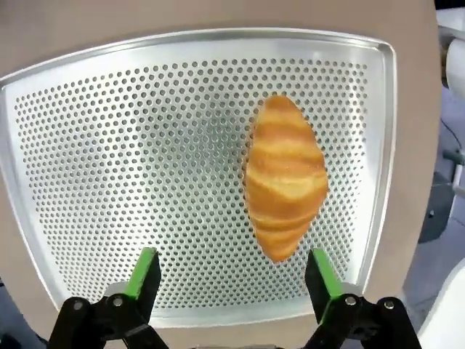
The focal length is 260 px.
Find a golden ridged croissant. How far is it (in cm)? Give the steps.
Location: (286, 178)
Edge pixels: (245, 178), (327, 178)
Size in the image = 327 - 245 = 82 px
True size: about 6.5 cm
Distance from the camera = focal length * true size / size in the image = 260 * 6.5 / 82 = 20.6 cm
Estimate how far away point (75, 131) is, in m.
0.209
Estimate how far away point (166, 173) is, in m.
0.227
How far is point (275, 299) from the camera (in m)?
0.286
